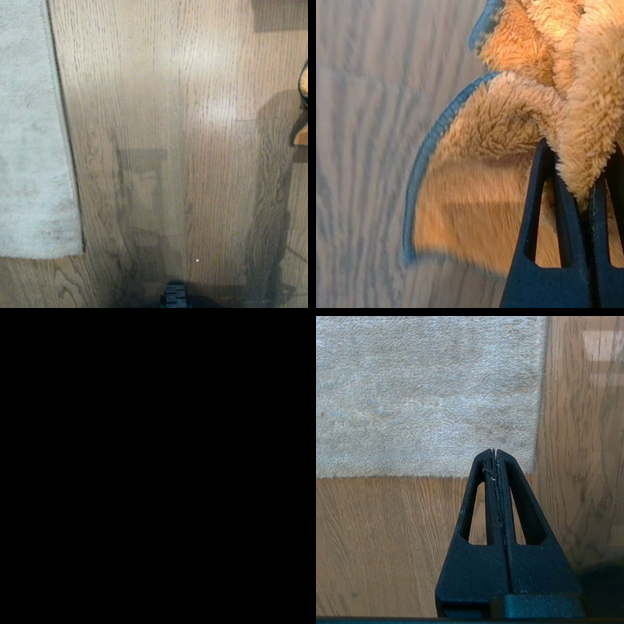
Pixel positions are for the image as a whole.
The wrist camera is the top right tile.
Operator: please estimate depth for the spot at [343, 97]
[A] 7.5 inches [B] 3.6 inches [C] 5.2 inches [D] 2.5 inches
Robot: A
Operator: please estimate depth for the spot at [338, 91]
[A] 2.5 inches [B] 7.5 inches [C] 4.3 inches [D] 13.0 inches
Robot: B
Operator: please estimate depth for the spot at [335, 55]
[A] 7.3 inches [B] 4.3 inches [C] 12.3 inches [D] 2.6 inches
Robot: A
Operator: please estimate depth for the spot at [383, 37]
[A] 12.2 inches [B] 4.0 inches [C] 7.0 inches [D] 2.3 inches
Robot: C
